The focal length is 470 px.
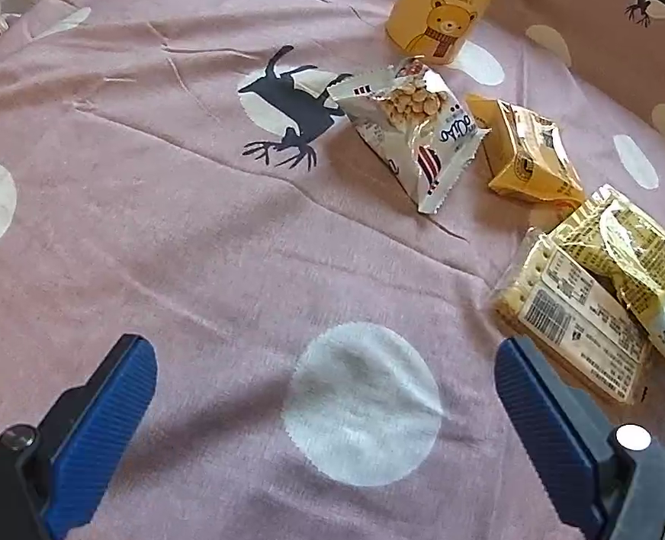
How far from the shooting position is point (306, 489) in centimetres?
15.6

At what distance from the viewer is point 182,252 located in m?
0.19

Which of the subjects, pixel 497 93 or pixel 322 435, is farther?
pixel 497 93

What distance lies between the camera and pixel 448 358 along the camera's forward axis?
0.21 m

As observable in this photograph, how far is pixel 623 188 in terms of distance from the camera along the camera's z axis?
1.125 ft

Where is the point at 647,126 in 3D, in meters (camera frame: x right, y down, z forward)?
(0.379, -0.160, 0.448)

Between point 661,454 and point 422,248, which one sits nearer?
point 661,454

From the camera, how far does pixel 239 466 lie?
152 mm

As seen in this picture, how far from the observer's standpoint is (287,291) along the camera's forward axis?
196mm

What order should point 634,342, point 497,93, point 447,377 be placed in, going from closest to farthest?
point 447,377, point 634,342, point 497,93

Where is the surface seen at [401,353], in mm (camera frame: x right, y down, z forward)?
(30, 36, 199)

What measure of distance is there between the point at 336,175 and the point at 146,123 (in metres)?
0.10

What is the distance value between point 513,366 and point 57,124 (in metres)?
0.22

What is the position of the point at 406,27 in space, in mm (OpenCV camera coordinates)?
(59, -190, 332)

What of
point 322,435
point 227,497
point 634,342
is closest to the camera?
point 227,497

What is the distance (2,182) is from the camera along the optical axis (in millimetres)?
170

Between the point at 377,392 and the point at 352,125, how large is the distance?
0.509 feet

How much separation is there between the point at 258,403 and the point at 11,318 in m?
0.10

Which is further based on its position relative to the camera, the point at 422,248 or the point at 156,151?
the point at 422,248

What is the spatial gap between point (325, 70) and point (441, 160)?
4.07 inches

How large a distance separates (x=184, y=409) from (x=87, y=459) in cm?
7.8

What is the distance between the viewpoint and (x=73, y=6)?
0.877ft

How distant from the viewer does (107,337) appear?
158mm
